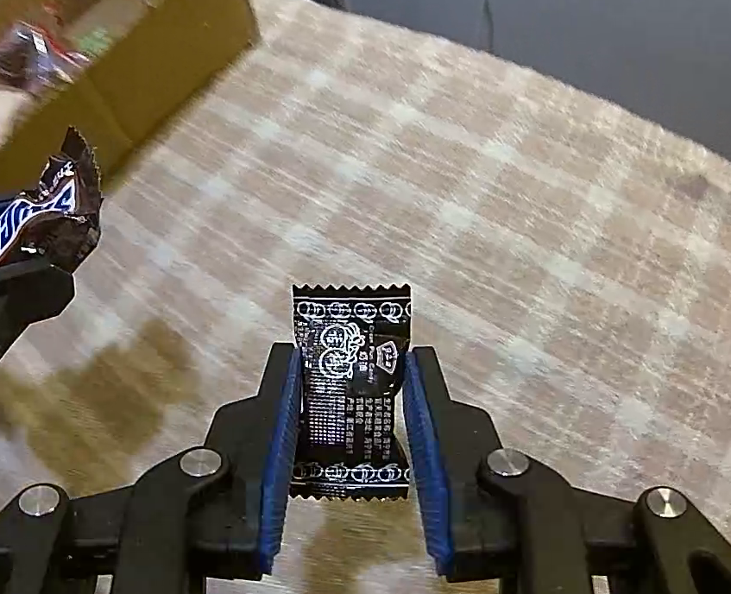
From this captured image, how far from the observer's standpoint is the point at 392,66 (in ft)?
0.807

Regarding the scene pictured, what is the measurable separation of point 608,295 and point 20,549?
193 mm

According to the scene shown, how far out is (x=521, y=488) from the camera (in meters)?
0.076

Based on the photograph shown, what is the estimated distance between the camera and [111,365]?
19.8 cm

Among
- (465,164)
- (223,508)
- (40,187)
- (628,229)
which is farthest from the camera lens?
(465,164)

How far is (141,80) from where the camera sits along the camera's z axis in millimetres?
217

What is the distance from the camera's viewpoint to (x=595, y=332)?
7.15 inches

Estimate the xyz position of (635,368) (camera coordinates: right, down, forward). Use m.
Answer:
(0.097, 0.028, 0.174)

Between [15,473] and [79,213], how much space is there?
0.426 feet

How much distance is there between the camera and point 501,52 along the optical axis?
687 mm

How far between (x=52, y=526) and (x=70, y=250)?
88mm

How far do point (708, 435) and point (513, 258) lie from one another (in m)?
0.103

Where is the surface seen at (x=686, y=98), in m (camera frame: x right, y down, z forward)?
(0.416, -0.238, 0.556)

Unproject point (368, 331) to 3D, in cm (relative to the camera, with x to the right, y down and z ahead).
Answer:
(0.1, 0.8, 12.4)

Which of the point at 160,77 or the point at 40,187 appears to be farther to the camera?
the point at 160,77

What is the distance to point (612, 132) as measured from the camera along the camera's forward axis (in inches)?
8.49

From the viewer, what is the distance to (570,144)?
0.215m

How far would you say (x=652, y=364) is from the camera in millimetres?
173

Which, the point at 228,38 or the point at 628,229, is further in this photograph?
the point at 228,38

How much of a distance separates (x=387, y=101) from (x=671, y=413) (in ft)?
0.598

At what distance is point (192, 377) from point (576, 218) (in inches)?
6.38

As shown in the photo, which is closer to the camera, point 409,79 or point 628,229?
point 628,229

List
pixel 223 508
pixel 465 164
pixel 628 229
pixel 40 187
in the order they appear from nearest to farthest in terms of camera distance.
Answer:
1. pixel 223 508
2. pixel 40 187
3. pixel 628 229
4. pixel 465 164
